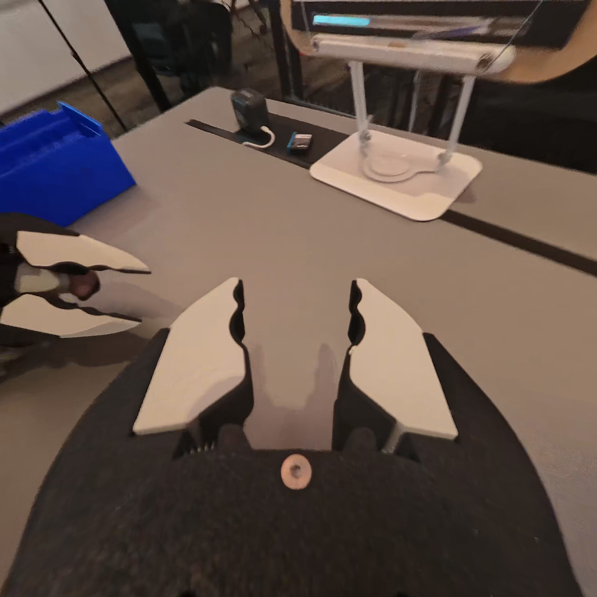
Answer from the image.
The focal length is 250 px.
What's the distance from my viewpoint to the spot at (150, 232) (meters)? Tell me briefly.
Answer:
The camera is separated from the spot at (150, 232) by 0.406 m.
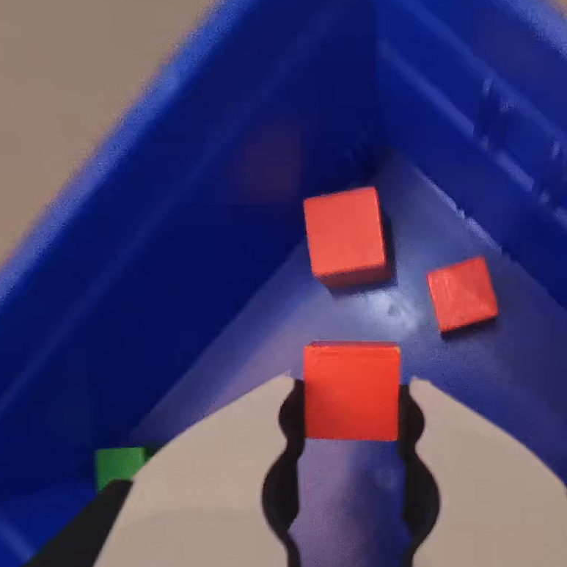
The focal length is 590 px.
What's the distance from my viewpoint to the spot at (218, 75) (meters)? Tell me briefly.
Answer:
The camera is separated from the spot at (218, 75) by 0.156 m.
